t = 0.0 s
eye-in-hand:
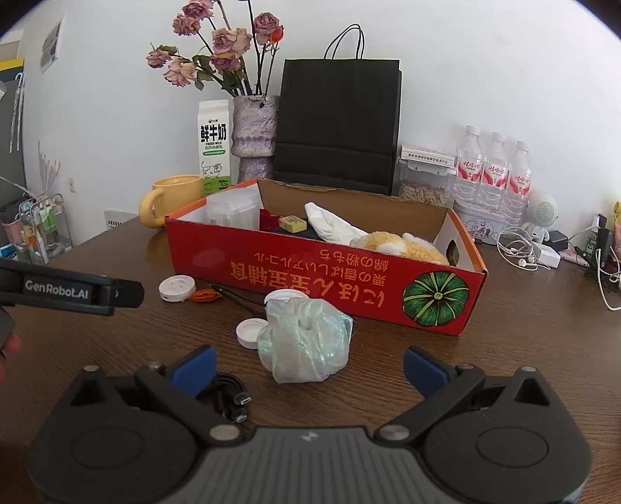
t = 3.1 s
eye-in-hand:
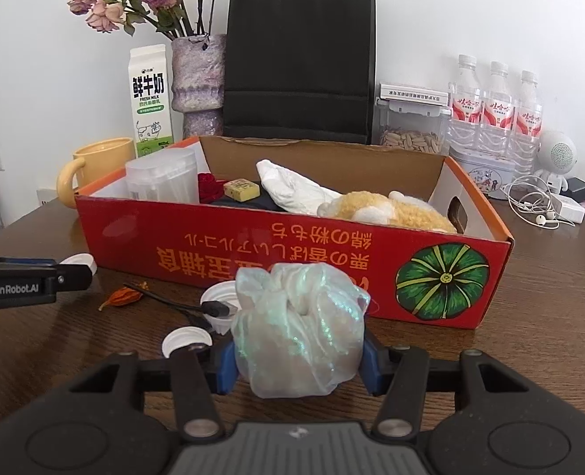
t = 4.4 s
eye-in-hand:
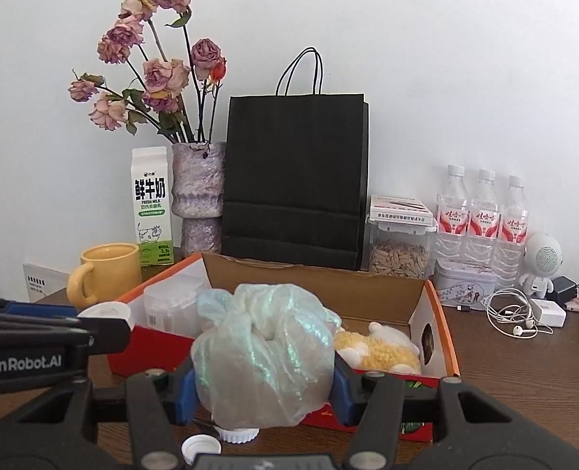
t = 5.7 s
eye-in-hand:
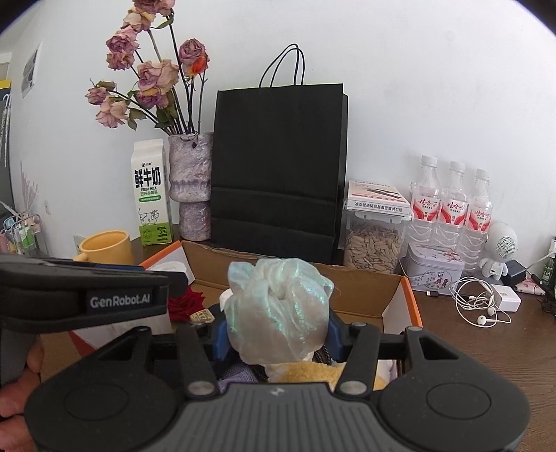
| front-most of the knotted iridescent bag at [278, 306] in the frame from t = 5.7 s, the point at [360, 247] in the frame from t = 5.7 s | the knotted iridescent bag at [278, 306] in the frame from t = 5.7 s |
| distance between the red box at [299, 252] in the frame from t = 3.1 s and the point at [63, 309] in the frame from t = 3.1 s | 191 mm |
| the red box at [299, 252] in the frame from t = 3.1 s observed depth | 201 mm |
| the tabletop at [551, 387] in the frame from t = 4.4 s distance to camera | 305 mm |
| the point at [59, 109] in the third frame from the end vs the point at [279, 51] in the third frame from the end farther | the point at [59, 109] in the third frame from the end |
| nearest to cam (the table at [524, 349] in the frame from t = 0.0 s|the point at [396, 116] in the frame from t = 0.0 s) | the table at [524, 349] in the frame from t = 0.0 s |
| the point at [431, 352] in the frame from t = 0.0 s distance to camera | 232 mm |
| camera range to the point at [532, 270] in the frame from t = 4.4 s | 551 mm |
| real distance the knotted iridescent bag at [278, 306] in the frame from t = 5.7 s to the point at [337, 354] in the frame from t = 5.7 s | 33 mm |
